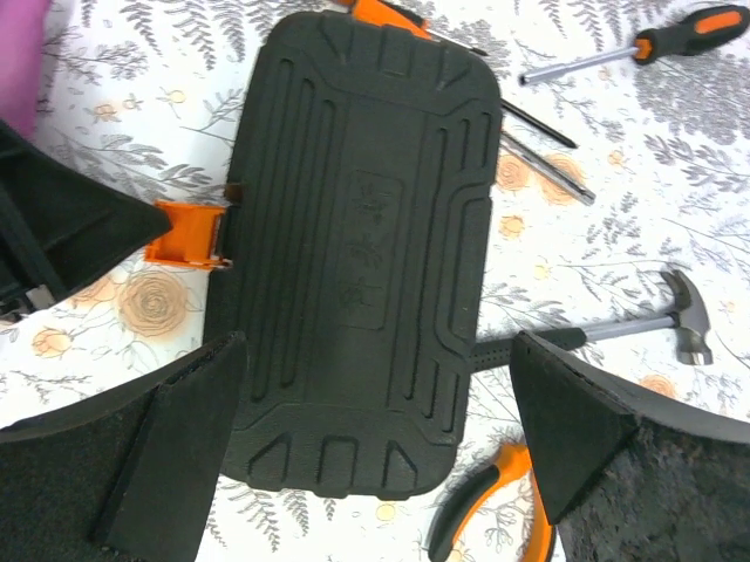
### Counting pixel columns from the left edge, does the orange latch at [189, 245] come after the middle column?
No

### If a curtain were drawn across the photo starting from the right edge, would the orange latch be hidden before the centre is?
No

